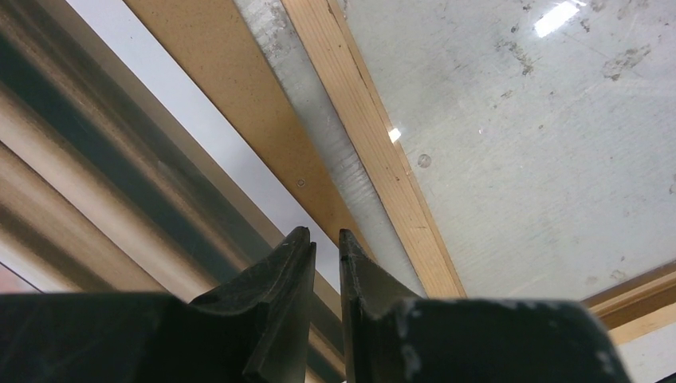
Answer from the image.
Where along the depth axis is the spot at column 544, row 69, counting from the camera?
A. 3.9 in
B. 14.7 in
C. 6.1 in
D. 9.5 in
C
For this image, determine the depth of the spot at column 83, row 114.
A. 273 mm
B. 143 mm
B
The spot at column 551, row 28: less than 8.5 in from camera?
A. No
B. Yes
B
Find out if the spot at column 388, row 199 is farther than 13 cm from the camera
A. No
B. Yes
B
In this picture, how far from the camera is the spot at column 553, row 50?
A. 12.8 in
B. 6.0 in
B
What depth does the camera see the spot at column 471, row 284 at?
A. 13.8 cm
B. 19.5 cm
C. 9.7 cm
B
